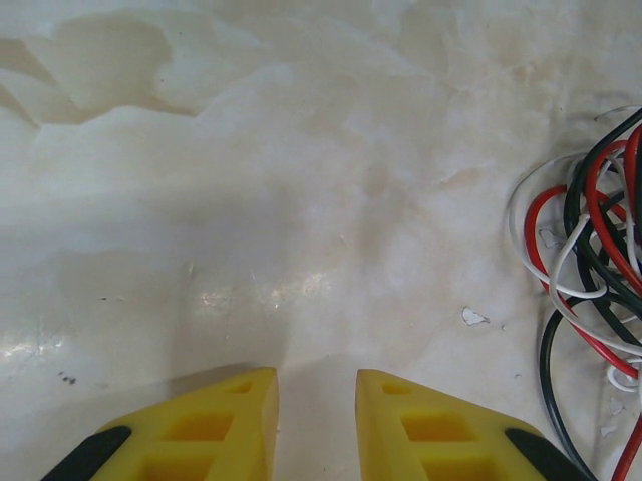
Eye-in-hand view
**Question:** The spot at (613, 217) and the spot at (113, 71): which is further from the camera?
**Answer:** spot at (613, 217)

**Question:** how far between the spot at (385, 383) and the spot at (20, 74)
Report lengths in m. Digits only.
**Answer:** 0.10

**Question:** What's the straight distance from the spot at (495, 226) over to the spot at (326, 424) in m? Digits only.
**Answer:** 0.09

